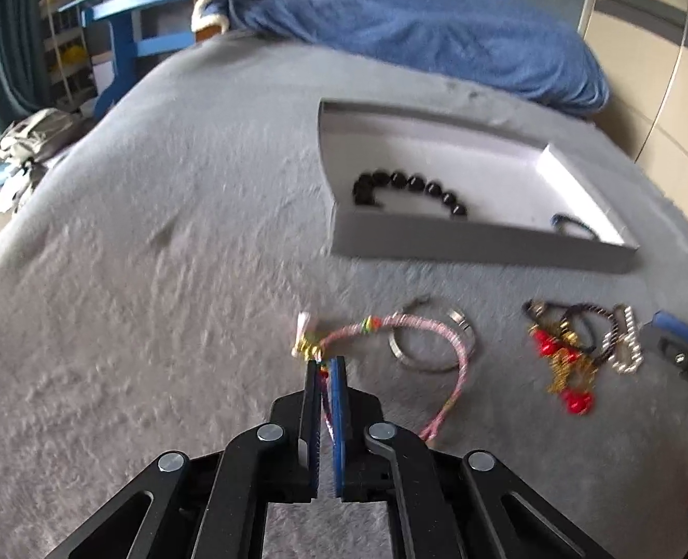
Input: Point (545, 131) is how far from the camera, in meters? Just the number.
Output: 0.518
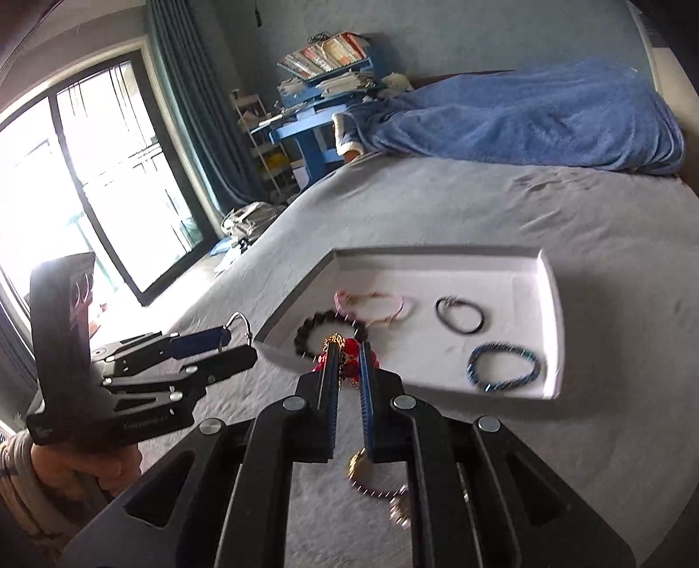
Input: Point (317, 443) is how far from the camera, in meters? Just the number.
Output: 0.062
